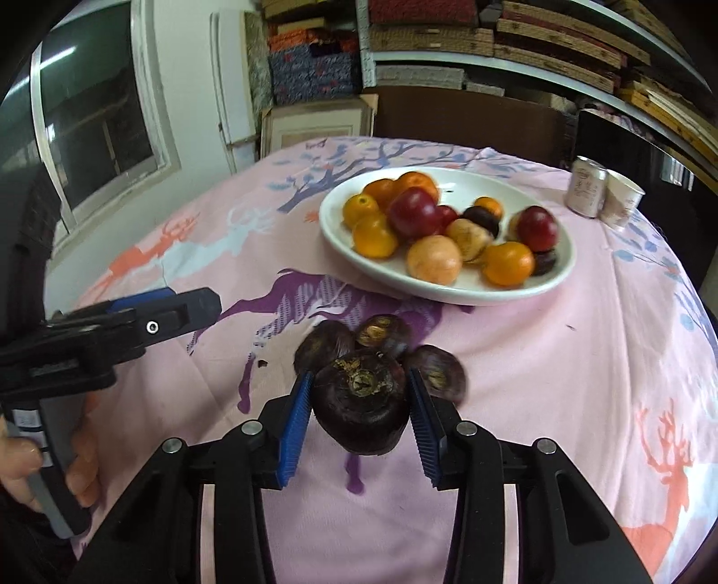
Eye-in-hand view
For the dark round fruit at pixel x=359, y=409 and pixel x=565, y=411, which is farther from the camera? Use a full sentence.
Between the dark round fruit at pixel x=359, y=409 and pixel x=565, y=411, the object deeper in the scene is pixel x=565, y=411.
For pixel x=242, y=140 and pixel x=488, y=245, which is farther from the camera? Use a full sentence.
Between pixel x=242, y=140 and pixel x=488, y=245, the object deeper in the scene is pixel x=242, y=140.
For pixel x=521, y=307 and pixel x=218, y=391, which is farther from the camera? Use a full sentence.
Between pixel x=521, y=307 and pixel x=218, y=391, the object deeper in the scene is pixel x=521, y=307.
For pixel x=545, y=110 and pixel x=333, y=152, which is farther from the camera? Use a full sentence.
Between pixel x=545, y=110 and pixel x=333, y=152, the object deeper in the scene is pixel x=545, y=110.
